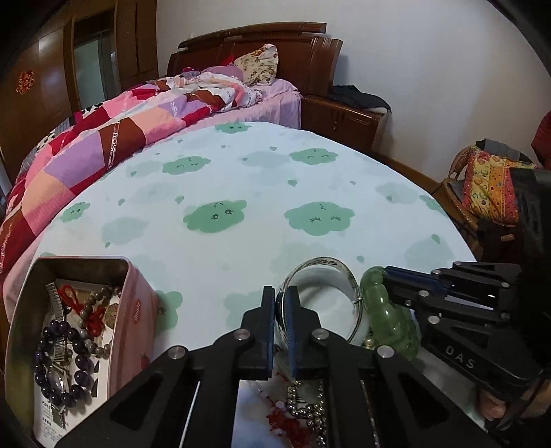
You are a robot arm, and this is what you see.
Q: quick q: point 264,320 farther from cam than point 421,107? Reply YES or NO.
A: NO
Q: what is distance between point 417,195 and point 421,107
A rough figure will do.
A: 1.41 m
Q: depth from camera for point 174,291
A rough figure will do.
A: 0.15 m
Q: When you look at this picture and think about how far things are from the camera, which would you say is nearer, point 417,195 or point 257,73?
A: Point 417,195
Q: If I drew a straight line from point 174,291 to point 276,67, how long would it be? A rough figure will do.
A: 1.60 m
Q: For point 276,67 and point 162,336, how much farther from the camera is the first? A rough figure will do.
A: 1.02 m
